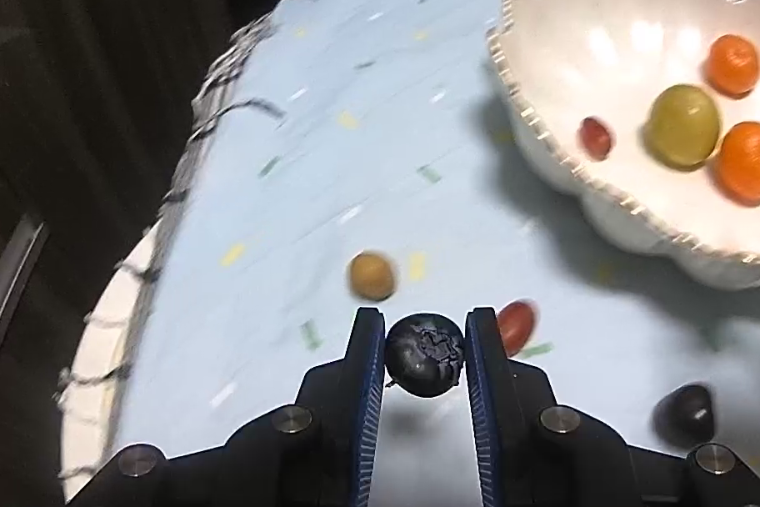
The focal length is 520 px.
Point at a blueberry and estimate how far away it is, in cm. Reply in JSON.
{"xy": [422, 346], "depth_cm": 12.0}
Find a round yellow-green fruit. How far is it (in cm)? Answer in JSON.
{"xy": [682, 128], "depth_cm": 26.7}
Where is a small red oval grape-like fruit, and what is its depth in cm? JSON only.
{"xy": [594, 135], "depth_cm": 28.8}
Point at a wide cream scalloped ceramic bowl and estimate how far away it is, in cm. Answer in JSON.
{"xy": [594, 45], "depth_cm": 34.9}
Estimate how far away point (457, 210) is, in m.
0.276
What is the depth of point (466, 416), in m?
0.202
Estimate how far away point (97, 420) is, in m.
0.195
